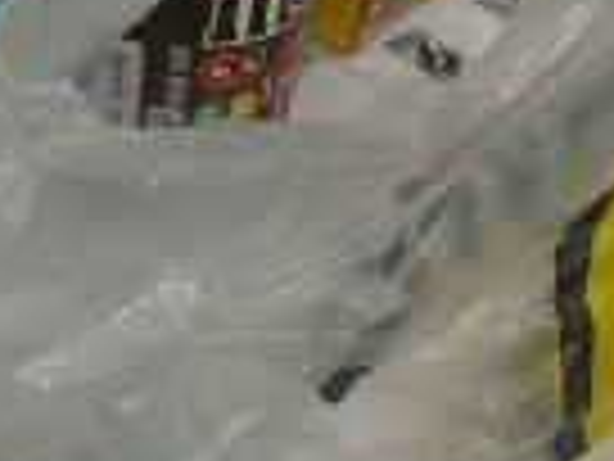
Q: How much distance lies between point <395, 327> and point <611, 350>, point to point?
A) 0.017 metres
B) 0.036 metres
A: B
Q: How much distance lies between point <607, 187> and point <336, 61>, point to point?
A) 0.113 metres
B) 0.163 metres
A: A
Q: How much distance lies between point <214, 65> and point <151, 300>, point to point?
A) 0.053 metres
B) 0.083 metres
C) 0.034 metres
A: B
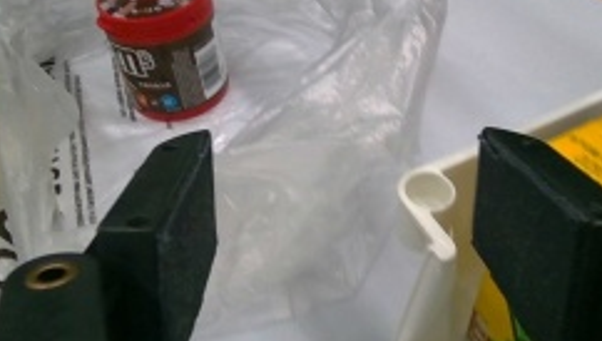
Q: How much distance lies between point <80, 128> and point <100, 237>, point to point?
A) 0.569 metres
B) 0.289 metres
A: B
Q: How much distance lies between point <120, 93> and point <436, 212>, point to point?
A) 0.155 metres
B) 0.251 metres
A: B
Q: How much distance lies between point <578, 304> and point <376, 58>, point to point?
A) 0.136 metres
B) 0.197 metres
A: A
